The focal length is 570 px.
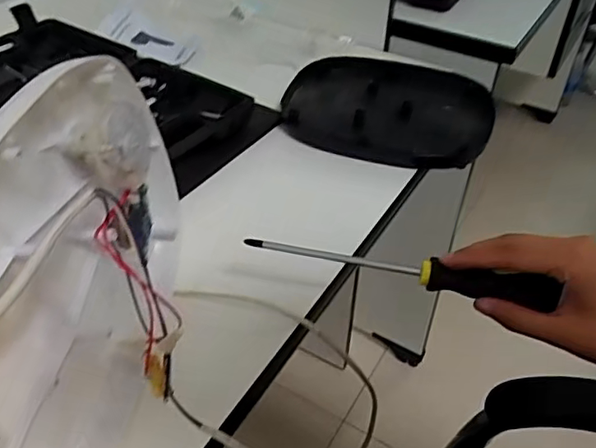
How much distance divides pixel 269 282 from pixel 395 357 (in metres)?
0.882

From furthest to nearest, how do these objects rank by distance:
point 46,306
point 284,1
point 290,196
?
point 284,1, point 290,196, point 46,306

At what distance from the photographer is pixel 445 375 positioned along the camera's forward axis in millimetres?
1225

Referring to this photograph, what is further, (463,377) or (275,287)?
(463,377)

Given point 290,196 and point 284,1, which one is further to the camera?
point 284,1

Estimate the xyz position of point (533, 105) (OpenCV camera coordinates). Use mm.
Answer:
(814, -408, 1972)

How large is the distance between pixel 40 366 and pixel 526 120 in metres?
1.935

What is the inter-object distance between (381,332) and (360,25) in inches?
25.36

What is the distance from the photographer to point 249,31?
0.801 metres

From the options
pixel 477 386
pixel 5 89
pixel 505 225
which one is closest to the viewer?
pixel 5 89

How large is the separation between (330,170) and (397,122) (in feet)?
0.332

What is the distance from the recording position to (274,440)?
1073mm

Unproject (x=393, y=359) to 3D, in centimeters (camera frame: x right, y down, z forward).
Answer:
(20.9, 29.7, 125.2)

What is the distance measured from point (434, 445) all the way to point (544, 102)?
1.312 m

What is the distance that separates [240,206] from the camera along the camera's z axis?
1.740ft

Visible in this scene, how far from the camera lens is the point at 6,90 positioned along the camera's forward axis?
2.074 feet

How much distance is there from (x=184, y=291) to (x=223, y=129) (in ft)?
0.627

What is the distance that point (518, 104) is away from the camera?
1.946 metres

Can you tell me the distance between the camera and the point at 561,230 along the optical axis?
214.6cm

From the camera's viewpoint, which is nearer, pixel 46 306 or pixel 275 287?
pixel 46 306

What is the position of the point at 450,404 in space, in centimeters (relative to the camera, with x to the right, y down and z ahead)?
(32.4, 38.5, 121.6)

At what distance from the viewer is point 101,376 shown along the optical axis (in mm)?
365

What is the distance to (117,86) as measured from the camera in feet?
1.119
